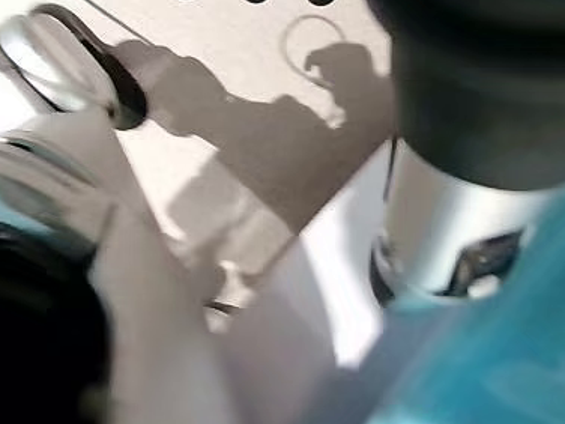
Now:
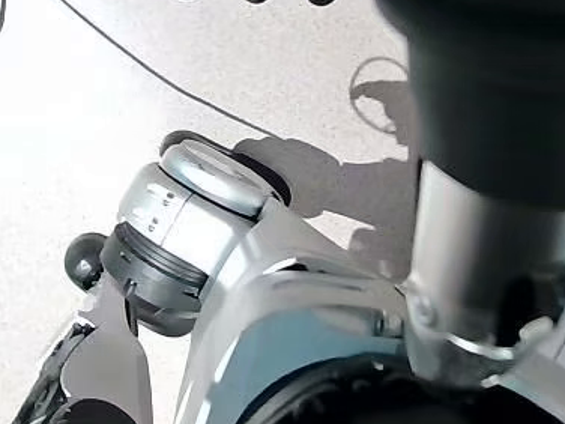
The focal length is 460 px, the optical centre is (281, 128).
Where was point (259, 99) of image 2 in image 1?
[148, 6]
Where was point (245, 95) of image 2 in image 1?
out of view
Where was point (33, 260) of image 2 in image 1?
out of view
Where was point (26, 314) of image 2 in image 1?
out of view
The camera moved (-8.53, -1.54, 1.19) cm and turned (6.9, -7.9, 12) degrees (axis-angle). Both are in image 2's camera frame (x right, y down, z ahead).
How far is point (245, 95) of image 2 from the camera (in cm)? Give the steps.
In image 1: out of view, so can't triangulate
Estimated depth ≈ 67.2 cm
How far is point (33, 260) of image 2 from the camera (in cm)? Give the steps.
In image 1: out of view, so can't triangulate
Estimated depth ≈ 60.9 cm
